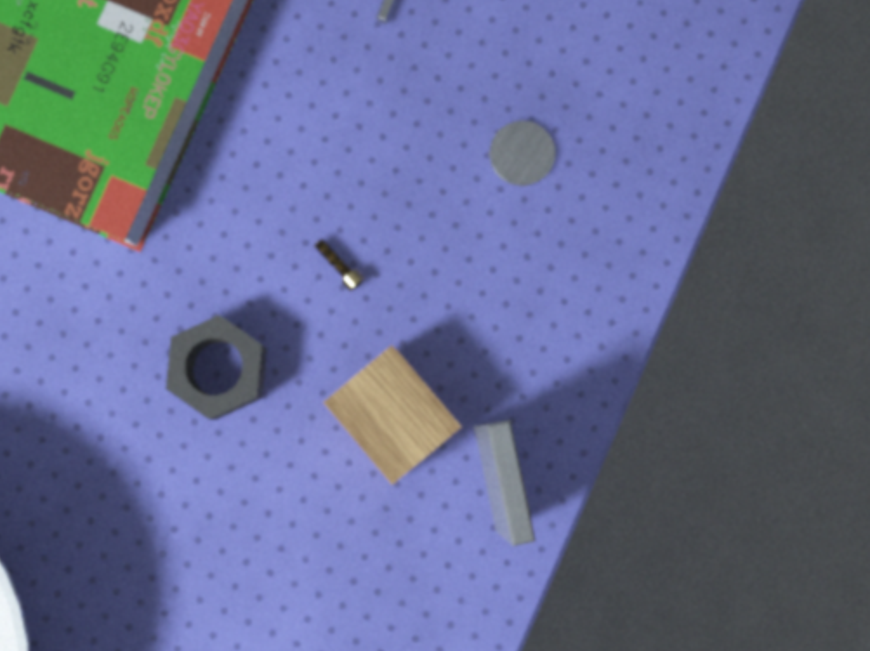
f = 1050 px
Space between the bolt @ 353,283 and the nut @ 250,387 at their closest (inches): 1.4 inches
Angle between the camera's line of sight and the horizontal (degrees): 84 deg
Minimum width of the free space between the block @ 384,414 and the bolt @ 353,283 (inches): 1.0 inches
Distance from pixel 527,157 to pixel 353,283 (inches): 3.2 inches
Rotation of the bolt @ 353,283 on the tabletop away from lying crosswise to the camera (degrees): 47 deg
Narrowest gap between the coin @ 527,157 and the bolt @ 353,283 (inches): 2.5 inches
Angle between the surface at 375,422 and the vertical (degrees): 90 deg
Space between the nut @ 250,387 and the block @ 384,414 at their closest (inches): 0.9 inches
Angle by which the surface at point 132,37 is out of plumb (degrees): 90 deg
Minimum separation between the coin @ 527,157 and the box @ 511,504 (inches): 3.5 inches
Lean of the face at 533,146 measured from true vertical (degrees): 90 deg
